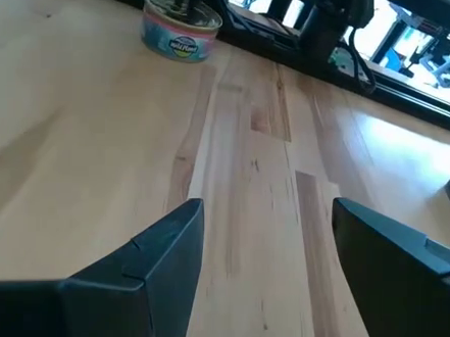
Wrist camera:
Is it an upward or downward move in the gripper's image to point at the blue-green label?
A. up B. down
A
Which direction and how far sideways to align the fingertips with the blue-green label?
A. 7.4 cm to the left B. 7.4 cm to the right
A
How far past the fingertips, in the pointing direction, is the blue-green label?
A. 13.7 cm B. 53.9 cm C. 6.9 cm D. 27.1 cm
D
